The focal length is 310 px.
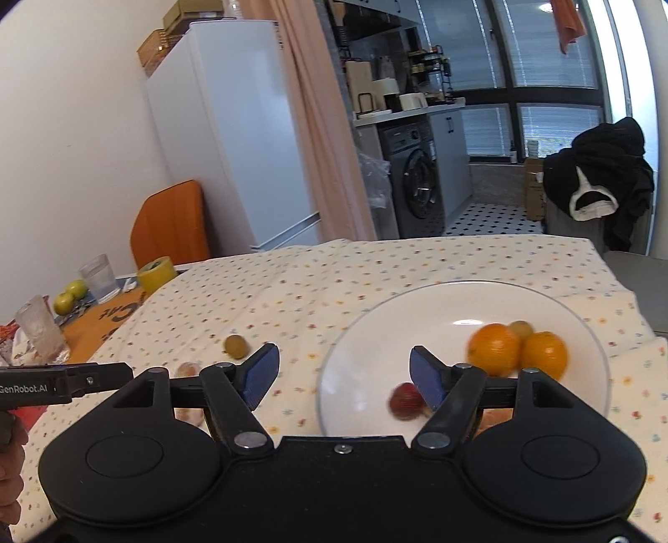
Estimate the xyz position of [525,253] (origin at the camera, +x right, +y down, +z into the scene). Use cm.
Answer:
(24.1, -3.0, 36.3)

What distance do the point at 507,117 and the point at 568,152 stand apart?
1672 millimetres

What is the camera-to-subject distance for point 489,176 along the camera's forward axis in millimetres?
2375

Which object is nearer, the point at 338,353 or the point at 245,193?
the point at 338,353

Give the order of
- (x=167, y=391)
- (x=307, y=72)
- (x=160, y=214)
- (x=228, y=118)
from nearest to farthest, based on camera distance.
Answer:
(x=167, y=391), (x=228, y=118), (x=307, y=72), (x=160, y=214)

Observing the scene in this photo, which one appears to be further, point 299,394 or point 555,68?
point 555,68

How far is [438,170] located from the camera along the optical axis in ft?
6.559

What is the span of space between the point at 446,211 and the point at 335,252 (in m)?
1.908

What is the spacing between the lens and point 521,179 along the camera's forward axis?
7.116ft

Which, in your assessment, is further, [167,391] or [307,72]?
[307,72]

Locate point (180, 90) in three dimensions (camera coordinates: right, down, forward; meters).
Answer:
(-0.609, -0.689, 0.887)

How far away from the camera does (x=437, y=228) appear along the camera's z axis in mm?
2051

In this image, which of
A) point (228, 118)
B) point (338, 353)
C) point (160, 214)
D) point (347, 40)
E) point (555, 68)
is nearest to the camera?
point (338, 353)

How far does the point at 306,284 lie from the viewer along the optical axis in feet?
1.406

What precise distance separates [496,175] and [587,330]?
101.50 inches

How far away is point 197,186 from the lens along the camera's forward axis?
106.5 centimetres

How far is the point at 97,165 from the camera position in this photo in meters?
0.962

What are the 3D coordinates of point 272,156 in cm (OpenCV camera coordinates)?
(-26.1, -43.8, 105.4)

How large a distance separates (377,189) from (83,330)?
1353 millimetres

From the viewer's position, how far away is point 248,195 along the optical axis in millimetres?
1009

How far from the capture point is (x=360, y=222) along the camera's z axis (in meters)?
1.360

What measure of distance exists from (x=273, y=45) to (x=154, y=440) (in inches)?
51.85

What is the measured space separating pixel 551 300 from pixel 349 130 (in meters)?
1.189
